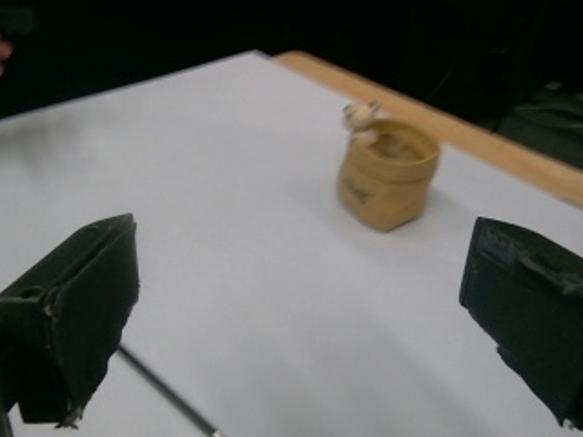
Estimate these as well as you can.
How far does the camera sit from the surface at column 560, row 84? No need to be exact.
201 cm

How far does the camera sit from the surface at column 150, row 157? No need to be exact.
46 cm

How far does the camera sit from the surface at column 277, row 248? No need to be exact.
35 cm

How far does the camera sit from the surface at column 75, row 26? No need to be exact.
95 cm

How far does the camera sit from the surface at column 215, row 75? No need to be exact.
64 cm

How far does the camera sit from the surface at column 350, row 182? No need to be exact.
36 cm

